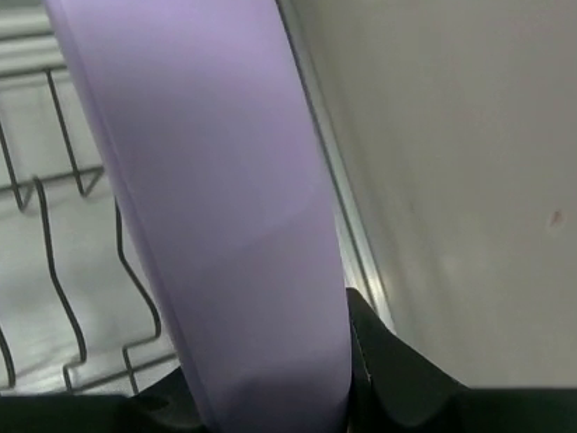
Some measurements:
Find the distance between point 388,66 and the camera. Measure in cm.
31.7 centimeters.

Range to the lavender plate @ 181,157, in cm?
6.5 centimeters.

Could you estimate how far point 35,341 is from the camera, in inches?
11.5 inches.

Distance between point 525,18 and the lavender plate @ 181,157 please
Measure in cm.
20.1 centimeters.

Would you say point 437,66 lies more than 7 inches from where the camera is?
Yes.

